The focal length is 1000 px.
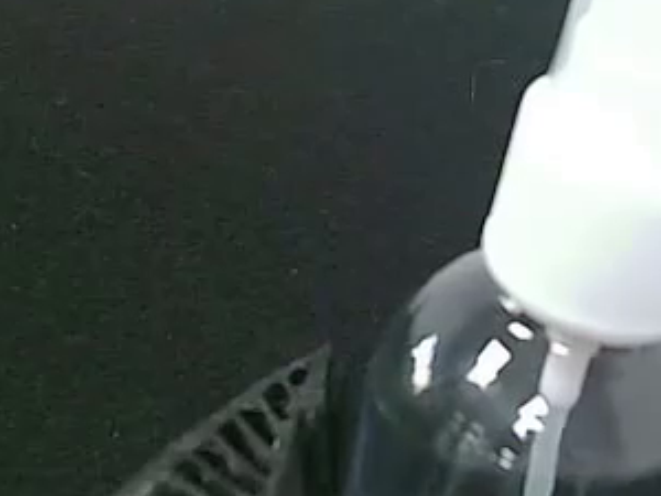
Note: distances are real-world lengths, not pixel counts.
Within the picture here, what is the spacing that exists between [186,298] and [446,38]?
14.9cm

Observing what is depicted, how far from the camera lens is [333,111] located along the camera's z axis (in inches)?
11.27

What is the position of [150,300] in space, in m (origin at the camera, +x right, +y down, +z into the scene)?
(-0.039, 0.011, 0.224)

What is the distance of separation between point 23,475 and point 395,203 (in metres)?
0.114

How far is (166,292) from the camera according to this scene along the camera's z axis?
22.7 centimetres

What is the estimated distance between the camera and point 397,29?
32.7cm

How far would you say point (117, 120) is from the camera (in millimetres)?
270

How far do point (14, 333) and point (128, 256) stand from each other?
1.20 inches

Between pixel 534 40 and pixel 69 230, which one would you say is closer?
pixel 69 230

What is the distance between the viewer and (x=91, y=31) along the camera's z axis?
29.8 cm

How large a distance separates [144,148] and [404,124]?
2.91 inches

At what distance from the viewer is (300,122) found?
0.279m

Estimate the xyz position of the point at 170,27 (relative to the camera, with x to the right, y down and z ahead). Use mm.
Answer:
(-47, -66, 304)

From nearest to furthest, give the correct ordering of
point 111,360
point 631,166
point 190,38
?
point 631,166
point 111,360
point 190,38

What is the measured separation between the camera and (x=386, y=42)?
319mm

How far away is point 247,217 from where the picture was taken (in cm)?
24.7

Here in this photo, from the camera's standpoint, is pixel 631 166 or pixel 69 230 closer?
pixel 631 166

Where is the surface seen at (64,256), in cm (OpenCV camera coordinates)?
(-5.9, 0.2, 23.3)

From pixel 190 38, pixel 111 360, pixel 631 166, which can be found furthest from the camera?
pixel 190 38

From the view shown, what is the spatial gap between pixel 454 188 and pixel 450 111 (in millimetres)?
37

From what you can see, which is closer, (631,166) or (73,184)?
(631,166)

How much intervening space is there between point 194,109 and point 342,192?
0.049m

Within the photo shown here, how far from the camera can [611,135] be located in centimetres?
8.8
